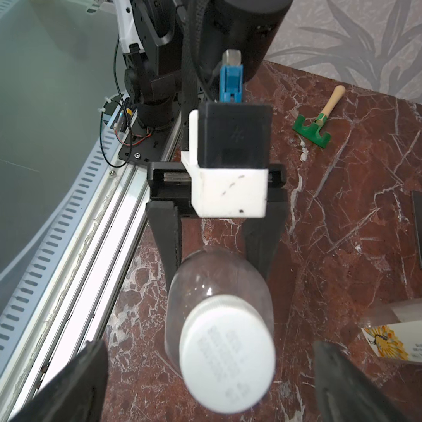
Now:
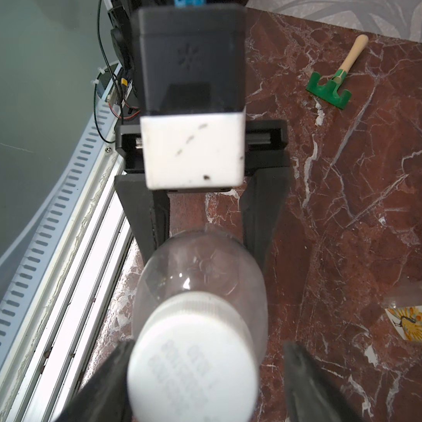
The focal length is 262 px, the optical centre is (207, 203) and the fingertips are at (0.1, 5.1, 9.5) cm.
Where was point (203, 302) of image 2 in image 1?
[233, 301]
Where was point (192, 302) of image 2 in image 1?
[225, 301]
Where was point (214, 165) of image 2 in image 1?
[247, 203]
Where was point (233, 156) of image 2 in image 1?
[260, 197]
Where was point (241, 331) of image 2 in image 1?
[263, 323]
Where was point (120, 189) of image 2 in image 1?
[151, 214]
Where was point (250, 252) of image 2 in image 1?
[257, 269]
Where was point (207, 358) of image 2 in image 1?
[240, 340]
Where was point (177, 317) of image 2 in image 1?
[218, 310]
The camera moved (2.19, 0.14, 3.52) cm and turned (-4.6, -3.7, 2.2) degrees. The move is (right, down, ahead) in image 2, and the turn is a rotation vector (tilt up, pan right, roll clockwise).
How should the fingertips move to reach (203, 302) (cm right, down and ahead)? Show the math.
Match in image 1: (233, 301)
Lens distortion: small
Without the rotation = (233, 301) rotated by (4.6, 3.7, -2.2) degrees = (253, 277)
Shift in x = 253 - 203 = 50 px
Pixels from centre = 253 - 207 = 46 px
Depth = (focal length × move right - pixels from centre × move ahead) / shift = (262 × 2.19 - 46 × 3.52) / 50 = (573.78 - 161.92) / 50 = 411.86 / 50 = 8.2 cm
Right of the camera ≈ -0.1 cm
Down from the camera ≈ 2.9 cm
Offset = (right, down, depth) - fingertips = (-0.1, 2.9, 8.2) - (0.1, 5.1, 9.5) = (-0.2, -2.2, -1.3) cm
Is that point where the fingertips would close? no
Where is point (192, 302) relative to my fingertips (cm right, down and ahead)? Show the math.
Match in image 1: (225, 301)
Lens distortion: small
Without the rotation = (225, 301) rotated by (4.6, 3.7, -2.2) degrees = (245, 277)
Shift in x = 245 - 192 = 53 px
Pixels from centre = 245 - 207 = 38 px
Depth = (focal length × move right - pixels from centre × move ahead) / shift = (262 × 2.19 - 38 × 3.52) / 53 = (573.78 - 133.76) / 53 = 440.02 / 53 = 8.3 cm
Right of the camera ≈ -0.5 cm
Down from the camera ≈ 2.9 cm
Offset = (right, down, depth) - fingertips = (-0.5, 2.9, 8.3) - (0.1, 5.1, 9.5) = (-0.6, -2.2, -1.2) cm
Is that point where the fingertips would close? no
